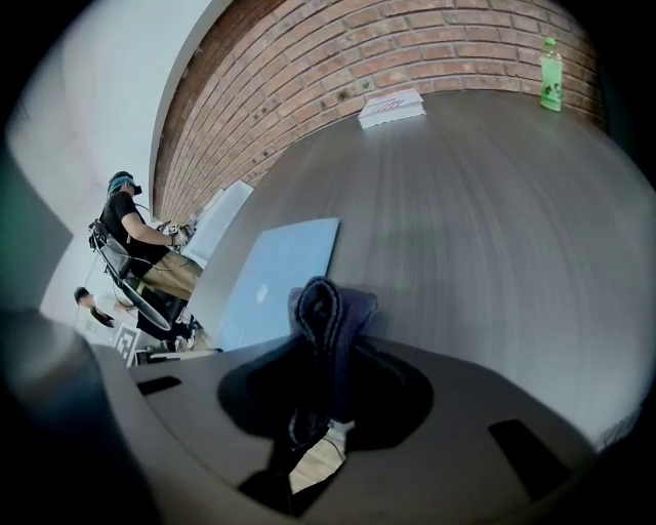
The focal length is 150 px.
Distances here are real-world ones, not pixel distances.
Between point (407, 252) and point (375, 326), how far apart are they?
70 millimetres

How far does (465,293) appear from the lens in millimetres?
89

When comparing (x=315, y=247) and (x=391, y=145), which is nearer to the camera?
(x=315, y=247)

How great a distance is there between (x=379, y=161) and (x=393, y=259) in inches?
7.36

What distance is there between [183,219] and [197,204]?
34.69 inches

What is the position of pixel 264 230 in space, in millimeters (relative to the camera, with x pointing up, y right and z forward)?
(57, -118, 287)

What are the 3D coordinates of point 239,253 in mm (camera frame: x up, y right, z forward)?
(11, -180, 298)

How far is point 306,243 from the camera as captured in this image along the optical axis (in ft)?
0.635

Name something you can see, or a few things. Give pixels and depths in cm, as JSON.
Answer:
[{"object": "dark cloth", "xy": [331, 307], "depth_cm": 9.6}]

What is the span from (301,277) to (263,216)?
22.1 cm

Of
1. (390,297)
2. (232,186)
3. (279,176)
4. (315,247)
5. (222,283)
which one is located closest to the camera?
(390,297)

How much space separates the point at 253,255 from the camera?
24.4 centimetres

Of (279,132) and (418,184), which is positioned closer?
(418,184)

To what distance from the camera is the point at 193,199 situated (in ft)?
4.224

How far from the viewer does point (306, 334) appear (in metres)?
0.094

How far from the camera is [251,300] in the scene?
0.192m

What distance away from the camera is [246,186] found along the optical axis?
949 millimetres

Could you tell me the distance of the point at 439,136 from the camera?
18.5cm
